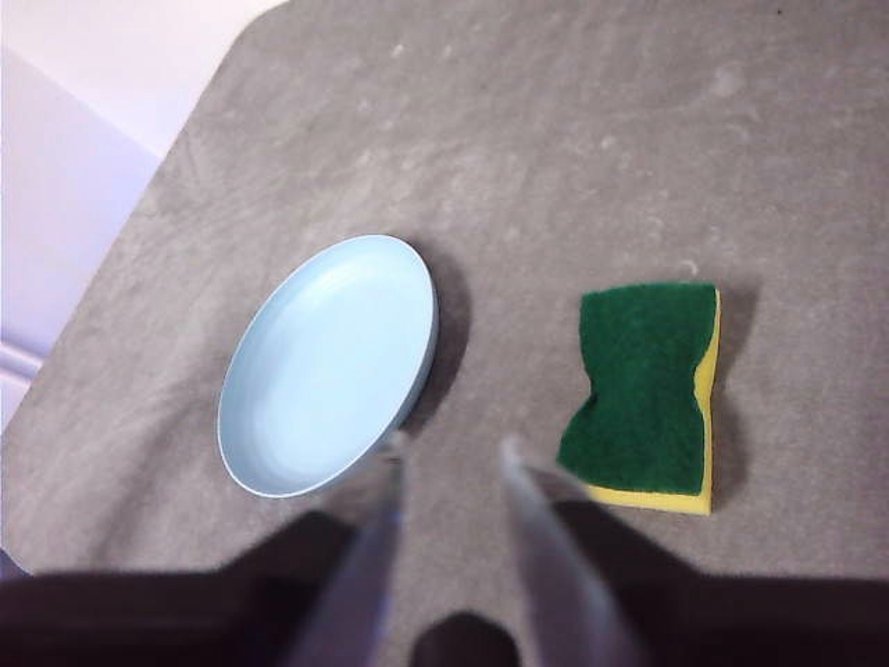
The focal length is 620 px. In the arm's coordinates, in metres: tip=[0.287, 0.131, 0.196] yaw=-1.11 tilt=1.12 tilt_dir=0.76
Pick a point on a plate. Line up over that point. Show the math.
Plate: pixel (328, 368)
Going straight down, the gripper lands at: (684, 634)
Error right in the picture ≈ -0.216 m
Error up in the picture ≈ 0.201 m
Picture right, in the arm's axes = (cos(yaw), sin(yaw)) = (cos(-1.11), sin(-1.11)) = (0.445, -0.896)
Picture up, in the arm's axes = (-sin(yaw), cos(yaw)) = (0.896, 0.445)
Move = error right · picture right + error up · picture up = -0.216 · (0.445, -0.896) + 0.201 · (0.896, 0.445) = (0.084, 0.283) m
Goal = tip + move = (0.287, 0.131) + (0.084, 0.283) = (0.371, 0.414) m
Length of the move = √(0.084² + 0.283²) = 0.295 m
Lined up before moving (within 0.02 m)? 0.295 ≥ 0.02, so no
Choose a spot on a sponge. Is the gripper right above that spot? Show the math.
Sponge: pixel (636, 441)
Going straight down, the gripper lands at: (684, 634)
Error right in the picture ≈ 0.005 m (measured parallel to the ground, though from here the point appears left of the landing spot)
Error up in the picture ≈ 0.069 m
Picture right, in the arm's axes = (cos(yaw), sin(yaw)) = (cos(-1.11), sin(-1.11)) = (0.445, -0.896)
Picture up, in the arm's axes = (-sin(yaw), cos(yaw)) = (0.896, 0.445)
Move = error right · picture right + error up · picture up = 0.005 · (0.445, -0.896) + 0.069 · (0.896, 0.445) = (0.064, 0.026) m
Goal = tip + move = (0.287, 0.131) + (0.064, 0.026) = (0.351, 0.157) m
Length of the move = √(0.064² + 0.026²) = 0.069 m
Lined up (within 0.02 m)? 0.069 ≥ 0.02, so no
